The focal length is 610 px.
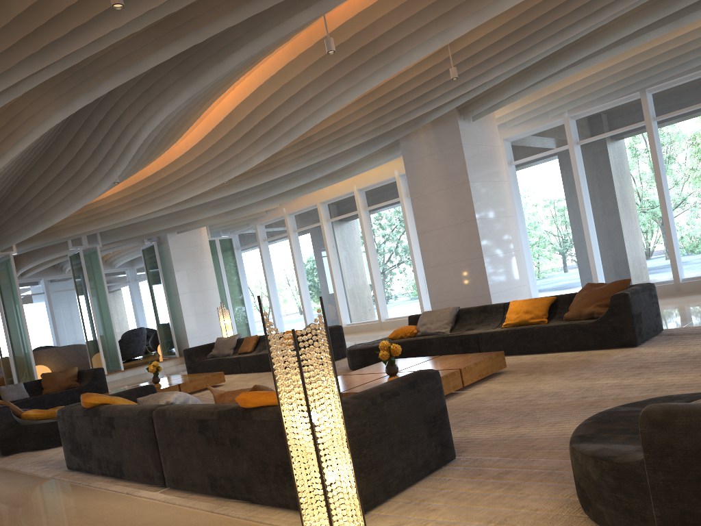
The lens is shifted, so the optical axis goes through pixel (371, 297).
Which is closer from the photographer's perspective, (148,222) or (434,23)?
(434,23)

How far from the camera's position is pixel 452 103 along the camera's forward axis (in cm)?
905

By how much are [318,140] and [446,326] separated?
14.2 feet

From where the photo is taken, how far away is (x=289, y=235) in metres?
16.8

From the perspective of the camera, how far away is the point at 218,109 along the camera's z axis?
890 cm

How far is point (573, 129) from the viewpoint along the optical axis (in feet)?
36.8

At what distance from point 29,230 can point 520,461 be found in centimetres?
1231

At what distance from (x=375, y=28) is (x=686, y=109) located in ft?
20.2

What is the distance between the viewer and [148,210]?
12.7 metres

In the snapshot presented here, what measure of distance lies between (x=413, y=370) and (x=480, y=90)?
14.7 feet

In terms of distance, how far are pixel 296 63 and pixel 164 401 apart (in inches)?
181

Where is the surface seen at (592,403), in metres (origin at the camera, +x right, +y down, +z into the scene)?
(1.60, 0.76, 4.39)

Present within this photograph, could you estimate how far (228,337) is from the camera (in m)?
12.4

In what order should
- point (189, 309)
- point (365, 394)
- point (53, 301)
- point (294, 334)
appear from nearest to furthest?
point (294, 334), point (365, 394), point (189, 309), point (53, 301)

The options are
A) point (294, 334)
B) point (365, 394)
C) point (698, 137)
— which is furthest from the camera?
point (698, 137)

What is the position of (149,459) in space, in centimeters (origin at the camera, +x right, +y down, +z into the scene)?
(-159, 116, 435)

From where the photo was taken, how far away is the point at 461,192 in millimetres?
10031

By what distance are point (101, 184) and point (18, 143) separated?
111 inches

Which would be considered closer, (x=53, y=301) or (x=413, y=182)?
(x=413, y=182)

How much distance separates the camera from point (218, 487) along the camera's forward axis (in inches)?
149

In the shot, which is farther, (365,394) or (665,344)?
(665,344)

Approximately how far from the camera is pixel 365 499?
121 inches

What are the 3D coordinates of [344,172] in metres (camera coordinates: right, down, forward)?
(-0.57, -2.67, 12.88)
